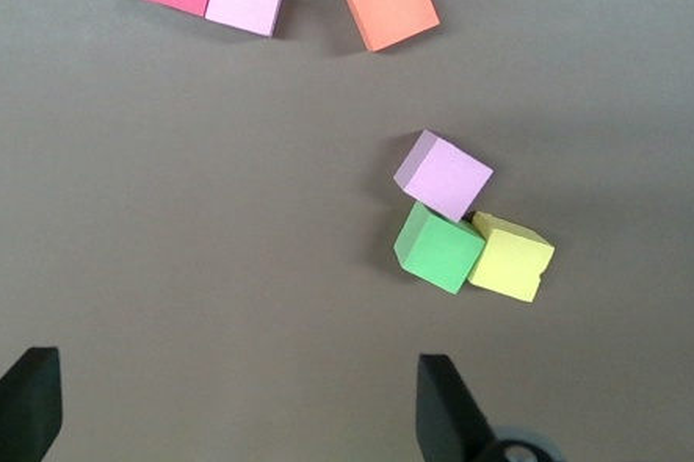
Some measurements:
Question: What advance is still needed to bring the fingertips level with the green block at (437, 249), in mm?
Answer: 406 mm

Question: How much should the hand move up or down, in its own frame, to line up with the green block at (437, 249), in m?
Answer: Down: 0.063 m

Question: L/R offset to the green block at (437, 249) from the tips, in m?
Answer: Right: 0.161 m

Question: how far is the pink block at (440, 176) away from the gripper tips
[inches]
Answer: 16.9 in

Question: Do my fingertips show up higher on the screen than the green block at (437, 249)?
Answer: No

